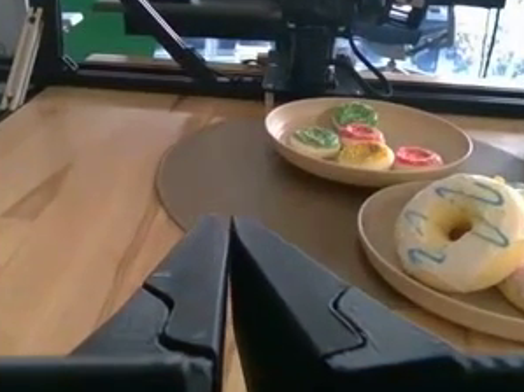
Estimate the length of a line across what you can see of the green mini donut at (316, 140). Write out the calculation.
Real size: about 5.0 cm
Edge pixels: (288, 141), (339, 141)
Apparent size = 339 - 288 = 51 px
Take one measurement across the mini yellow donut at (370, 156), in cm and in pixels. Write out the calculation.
Real size: about 4.9 cm
Edge pixels: (339, 156), (393, 156)
Apparent size = 393 - 339 = 54 px
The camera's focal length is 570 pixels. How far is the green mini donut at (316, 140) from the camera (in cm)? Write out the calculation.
Distance = focal length * real size / apparent size = 570 * 5.0 / 51 = 55.9 cm
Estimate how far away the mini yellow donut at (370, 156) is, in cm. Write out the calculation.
Distance = focal length * real size / apparent size = 570 * 4.9 / 54 = 51.7 cm
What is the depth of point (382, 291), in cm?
38.4
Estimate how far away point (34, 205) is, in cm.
48.6
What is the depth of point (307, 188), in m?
0.523
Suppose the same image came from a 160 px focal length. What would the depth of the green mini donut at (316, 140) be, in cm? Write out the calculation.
Distance = focal length * real size / apparent size = 160 * 5.0 / 51 = 15.7 cm
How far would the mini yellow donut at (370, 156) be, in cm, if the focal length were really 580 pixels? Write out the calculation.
Distance = focal length * real size / apparent size = 580 * 4.9 / 54 = 52.6 cm
